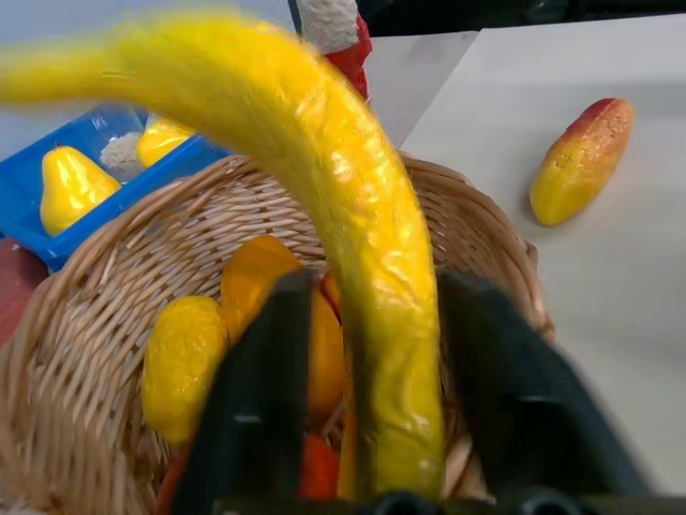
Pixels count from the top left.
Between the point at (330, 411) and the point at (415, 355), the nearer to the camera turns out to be the point at (415, 355).
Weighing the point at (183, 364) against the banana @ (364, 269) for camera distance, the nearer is the banana @ (364, 269).
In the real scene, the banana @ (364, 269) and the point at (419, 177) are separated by 0.121 meters, point to point.
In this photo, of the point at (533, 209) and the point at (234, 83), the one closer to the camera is the point at (234, 83).
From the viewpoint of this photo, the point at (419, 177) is 0.197 meters away.
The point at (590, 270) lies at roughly 0.259 meters from the camera.
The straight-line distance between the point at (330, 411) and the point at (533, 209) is 0.194 meters.
